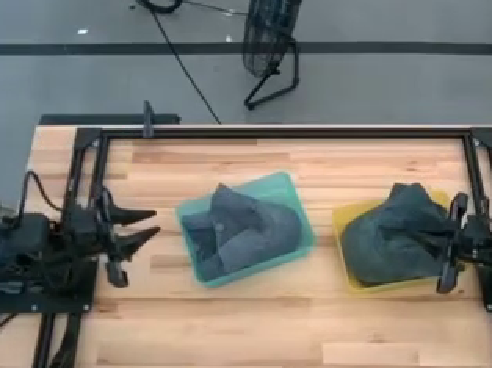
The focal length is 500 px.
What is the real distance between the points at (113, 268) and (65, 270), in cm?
18.3
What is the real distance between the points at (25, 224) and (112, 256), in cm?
13.7
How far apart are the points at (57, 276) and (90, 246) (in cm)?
15.4
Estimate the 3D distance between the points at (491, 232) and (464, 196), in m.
0.077
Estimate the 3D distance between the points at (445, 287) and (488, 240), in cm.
11.1
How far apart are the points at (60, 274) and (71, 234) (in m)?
0.132
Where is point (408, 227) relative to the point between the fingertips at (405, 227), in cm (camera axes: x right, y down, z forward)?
0.4, 0.0, -0.7
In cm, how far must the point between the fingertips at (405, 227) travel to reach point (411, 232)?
1.5
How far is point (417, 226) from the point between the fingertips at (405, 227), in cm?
2.2
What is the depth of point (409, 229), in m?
0.883
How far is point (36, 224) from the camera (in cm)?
75.4
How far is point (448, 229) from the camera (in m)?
0.874
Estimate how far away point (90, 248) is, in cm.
81.1
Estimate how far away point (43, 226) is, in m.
0.765
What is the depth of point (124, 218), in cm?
86.1
